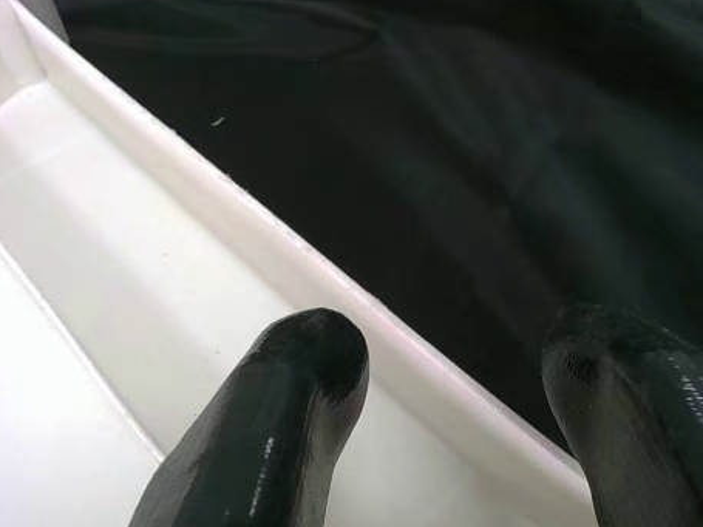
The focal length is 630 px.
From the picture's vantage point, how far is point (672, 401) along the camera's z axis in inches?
2.49

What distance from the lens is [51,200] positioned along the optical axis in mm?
223

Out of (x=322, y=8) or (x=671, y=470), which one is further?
(x=322, y=8)

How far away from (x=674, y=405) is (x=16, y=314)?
7.30 inches

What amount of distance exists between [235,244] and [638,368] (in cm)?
14.1

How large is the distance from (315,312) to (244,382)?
0.88 inches

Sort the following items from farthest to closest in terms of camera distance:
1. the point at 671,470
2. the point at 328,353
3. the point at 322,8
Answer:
the point at 322,8 → the point at 328,353 → the point at 671,470

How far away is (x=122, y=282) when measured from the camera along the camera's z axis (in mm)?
201

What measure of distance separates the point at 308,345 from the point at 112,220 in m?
0.153

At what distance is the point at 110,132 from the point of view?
0.749 feet

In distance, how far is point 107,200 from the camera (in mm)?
219

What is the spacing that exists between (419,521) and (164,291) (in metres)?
0.103

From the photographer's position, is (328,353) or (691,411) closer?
(691,411)

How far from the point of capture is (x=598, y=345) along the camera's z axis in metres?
0.078

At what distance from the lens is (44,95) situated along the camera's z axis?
24.8 centimetres

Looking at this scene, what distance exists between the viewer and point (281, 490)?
6.0cm

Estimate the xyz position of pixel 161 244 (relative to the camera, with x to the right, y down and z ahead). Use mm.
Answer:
(-61, -6, 205)

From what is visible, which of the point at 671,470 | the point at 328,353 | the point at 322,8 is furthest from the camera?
the point at 322,8

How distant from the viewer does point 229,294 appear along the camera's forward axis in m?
0.187

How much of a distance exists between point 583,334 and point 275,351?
0.041 m

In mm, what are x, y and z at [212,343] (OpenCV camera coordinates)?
(-40, 23, 182)

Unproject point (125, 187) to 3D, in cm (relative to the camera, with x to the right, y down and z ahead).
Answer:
(-7.7, -2.5, 22.1)
